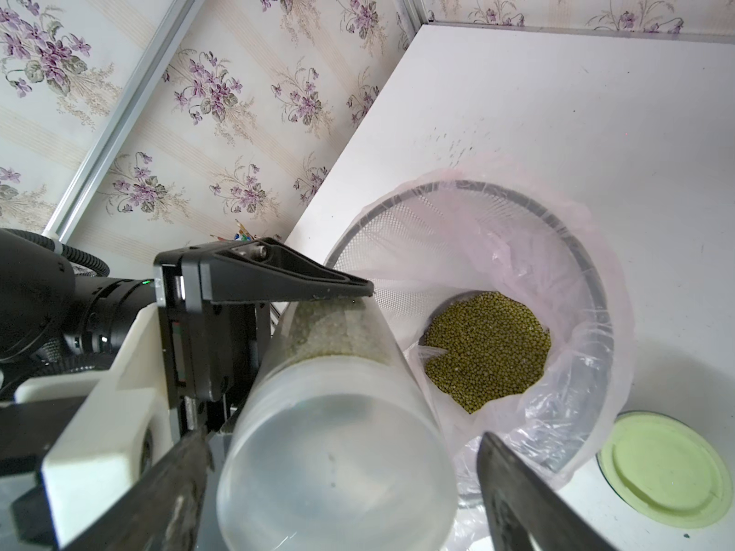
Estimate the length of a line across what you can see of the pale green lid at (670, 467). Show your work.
True size ~ 7.7 cm
Opposite edges: (644, 514), (692, 430)
Apparent size = sqrt((692 - 644)**2 + (514 - 430)**2) = 97 px
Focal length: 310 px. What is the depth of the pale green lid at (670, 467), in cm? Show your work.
Depth = focal length * true size / apparent size = 310 * 7.7 / 97 = 24.6 cm
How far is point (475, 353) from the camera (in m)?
0.441
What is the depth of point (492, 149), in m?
0.543
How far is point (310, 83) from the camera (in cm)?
67.9
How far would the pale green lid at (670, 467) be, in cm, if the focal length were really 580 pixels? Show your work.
Depth = focal length * true size / apparent size = 580 * 7.7 / 97 = 46.0 cm
